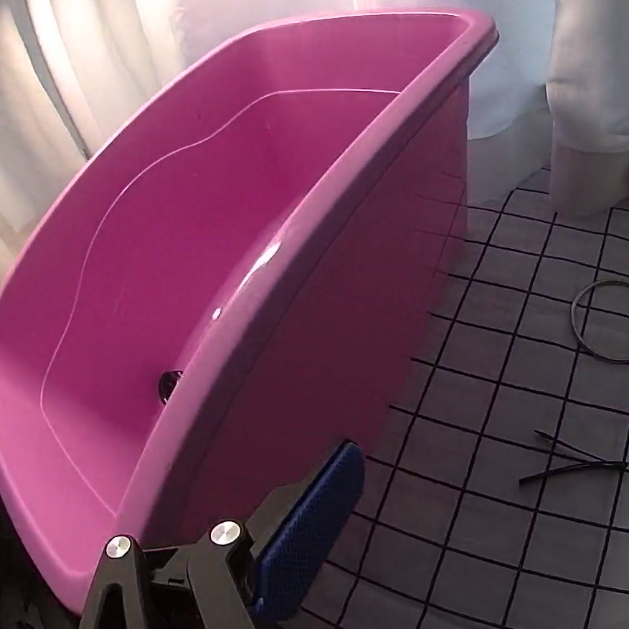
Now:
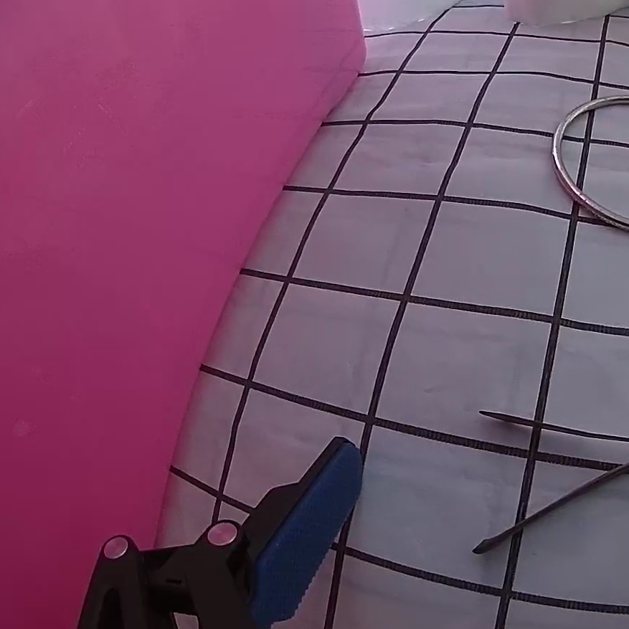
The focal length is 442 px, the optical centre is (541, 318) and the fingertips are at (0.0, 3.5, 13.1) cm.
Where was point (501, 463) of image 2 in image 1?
[536, 455]
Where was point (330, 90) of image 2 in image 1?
[447, 251]
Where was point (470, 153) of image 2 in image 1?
[529, 310]
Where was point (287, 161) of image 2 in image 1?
[428, 297]
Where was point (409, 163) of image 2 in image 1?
[497, 312]
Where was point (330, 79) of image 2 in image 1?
[445, 242]
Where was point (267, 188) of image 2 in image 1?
[420, 314]
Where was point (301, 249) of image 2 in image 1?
[442, 351]
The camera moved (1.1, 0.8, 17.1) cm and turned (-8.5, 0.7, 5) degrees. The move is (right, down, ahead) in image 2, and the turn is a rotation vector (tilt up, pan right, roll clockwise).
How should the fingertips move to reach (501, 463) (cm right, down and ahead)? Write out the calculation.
Same point in image 1: (536, 455)
Lens distortion: small
Corrected for the turn = (536, 455) rotated by (8.5, -0.7, -5) degrees = (540, 386)
Parallax in y = 386 - 463 = -77 px
Pixels from centre = 386 - 318 = 68 px
Depth = (focal length × move down - pixels from centre × move ahead) / parallax = (442 × 0.8 - 68 × 17.1) / (-77) = (353.6 - 1162.8) / (-77) = -809.2 / (-77) = 10.5 cm
Right of the camera ≈ -1.0 cm
Down from the camera ≈ 3.6 cm
From the fingertips = (right, down, depth) - fingertips = (-1.0, 3.6, 10.5) - (0.0, 3.5, 13.1) = (-1.0, 0.1, -2.6) cm
Between the fingers? yes
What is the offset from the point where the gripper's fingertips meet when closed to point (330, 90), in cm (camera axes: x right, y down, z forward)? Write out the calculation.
Same point in image 1: (447, 251)
Lens distortion: too large to triangulate
Depth by eye ≈ 15.9 cm
Right of the camera ≈ -9.2 cm
Down from the camera ≈ -10.0 cm
From the fingertips = (right, down, depth) - fingertips = (-9.2, -10.0, 15.9) - (0.0, 3.5, 13.1) = (-9.2, -13.5, 2.8) cm
Between the fingers? no
